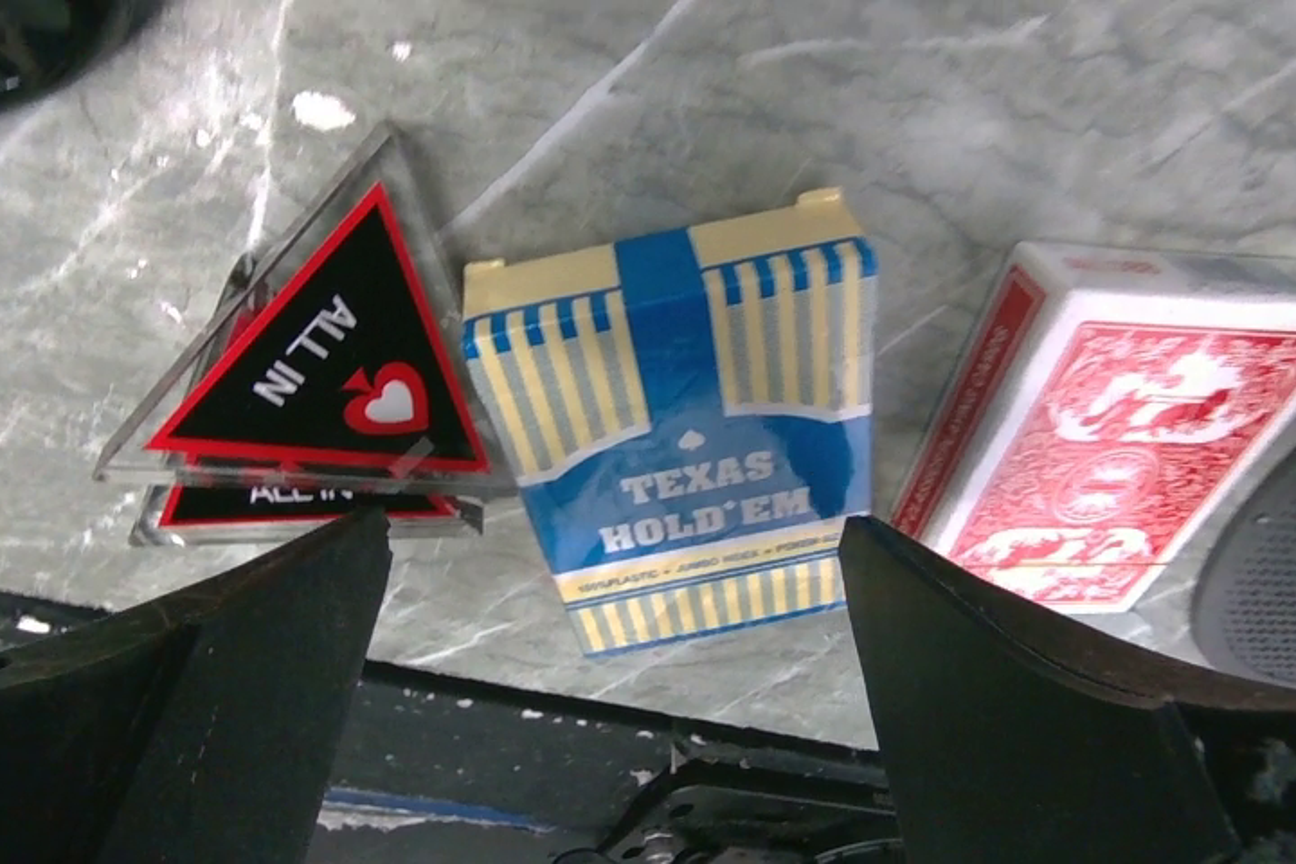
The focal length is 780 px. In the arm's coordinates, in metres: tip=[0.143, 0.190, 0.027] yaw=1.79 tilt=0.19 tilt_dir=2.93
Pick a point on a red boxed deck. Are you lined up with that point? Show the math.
Red boxed deck: at (1149, 359)
Spot straight below the gripper: (610, 525)
Gap right in the picture ≈ 0.099 m
Gap up in the picture ≈ 0.029 m
Picture right, in the arm's axes = (cos(yaw), sin(yaw)) = (cos(1.79), sin(1.79)) = (-0.217, 0.976)
Picture up, in the arm's axes = (-sin(yaw), cos(yaw)) = (-0.976, -0.217)
Move = gap right * picture right + gap up * picture up = 0.099 * (-0.217, 0.976) + 0.029 * (-0.976, -0.217) = (-0.050, 0.090) m
Target = tip + move = (0.143, 0.190) + (-0.050, 0.090) = (0.093, 0.280) m
Length of the move = sqrt((-0.050)^2 + 0.090^2) = 0.103 m
Lined up (within 0.02 m)? 0.103 >= 0.02, so no
